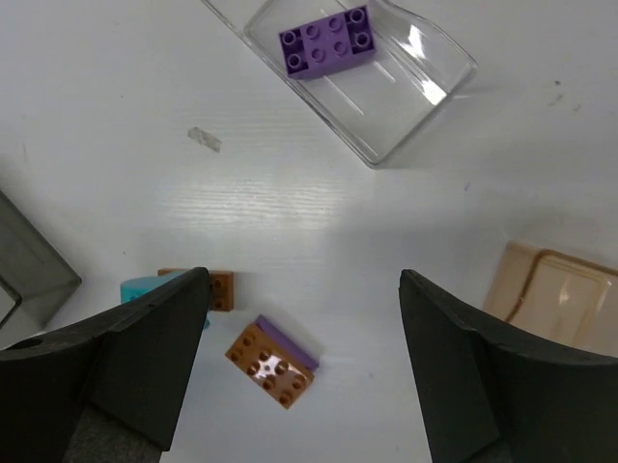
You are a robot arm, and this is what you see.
Q1. How long does the purple lego at (333, 43) measure from end to end in meters? No need to be exact. Answer in JSON.
A1. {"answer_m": 0.06}

Q2. Need depth of the purple lego at (333, 43) from the camera. I need it in meters. No need to be exact. Answer in JSON.
A2. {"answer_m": 0.25}

